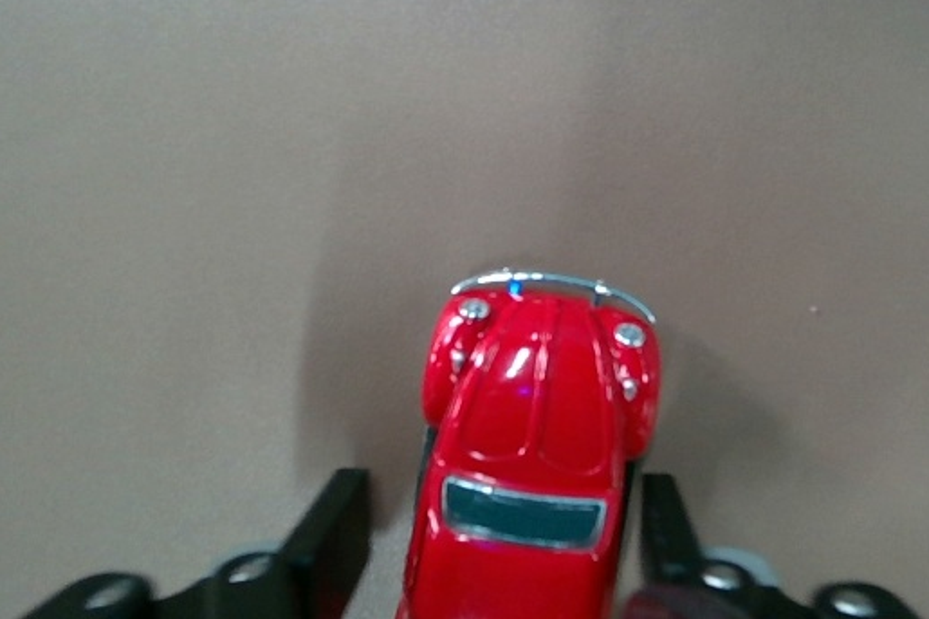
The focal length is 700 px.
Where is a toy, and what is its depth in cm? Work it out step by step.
Position in the image: (540, 385)
Edges: (422, 469), (626, 497)
Span in pixels = sqrt((626 - 422)**2 + (497 - 469)**2) = 206 px
Physical span ~ 3.7 cm
Depth = focal length * physical span / span in pixels = 700 * 3.7 / 206 = 12.6 cm
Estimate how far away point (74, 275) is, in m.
0.154
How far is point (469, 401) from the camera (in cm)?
12.8
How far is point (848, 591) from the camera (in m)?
0.104
